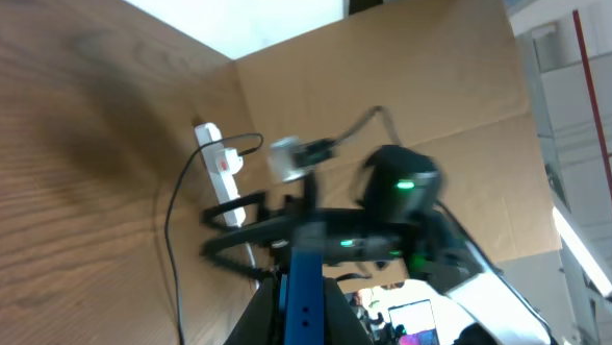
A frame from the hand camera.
**Question:** Find the depth of the point at (x=566, y=166). Report lengths in feet.
**Answer:** 9.2 ft

**Question:** Which of the two, the point at (x=226, y=151) or the point at (x=349, y=224), is further from the camera?
**Answer:** The point at (x=226, y=151)

**Question:** Distance between the point at (x=118, y=259) and the point at (x=226, y=151) please
Report lengths in feet.
**Answer:** 1.0 ft

**Question:** For the point at (x=588, y=268) and the point at (x=118, y=259), whose distance to the camera is larger?
**Answer:** The point at (x=588, y=268)

**Question:** Give the depth of the point at (x=560, y=282) relative to the camera. Report lengths in feet.
**Answer:** 10.9 ft

**Question:** Find the distance between the point at (x=560, y=282) and the point at (x=566, y=166). Report lengths in feet.
**Answer:** 4.3 ft

